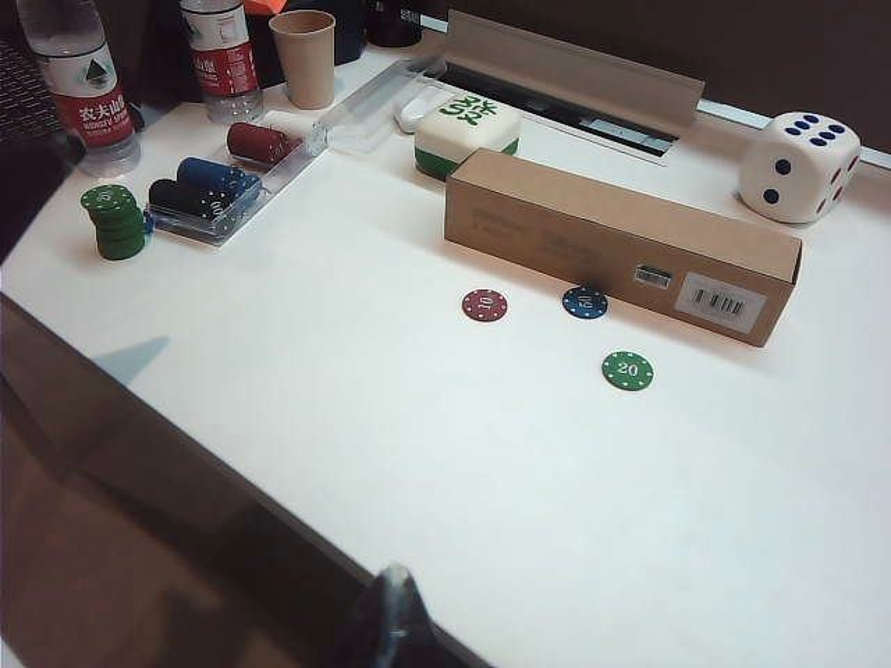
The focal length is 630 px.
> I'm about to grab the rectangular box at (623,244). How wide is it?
Best guess: 9.0 centimeters.
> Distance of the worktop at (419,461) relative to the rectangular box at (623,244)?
Best guess: 24.2 centimeters.
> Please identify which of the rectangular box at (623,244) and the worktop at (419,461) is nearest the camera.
Pretty sure it's the worktop.
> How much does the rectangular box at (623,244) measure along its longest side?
Estimated 29.2 centimeters.
